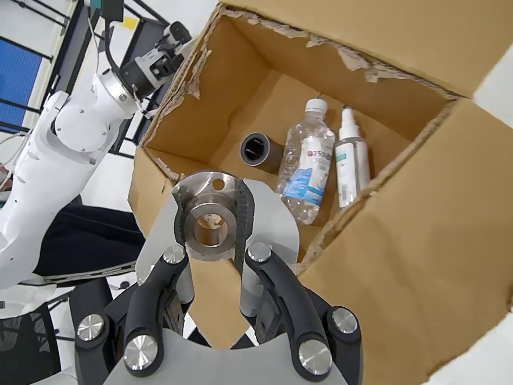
Input: In the wrist camera image, does the dark metal cylinder need to be moved right or left to be at the box at x=392, y=28?
Output: right
Input: Considering only the image's vertical axis, to reach the dark metal cylinder, which way does the box at x=392, y=28 need to move?
Output: down
Input: quick one: does the white spray bottle move right or left to get to the dark metal cylinder?
Output: left
Input: Does the width of the dark metal cylinder exceed 10 centimeters?
Output: nope
Input: Compared with the dark metal cylinder, is the box at x=392, y=28 farther from the camera or closer to it?
Output: closer
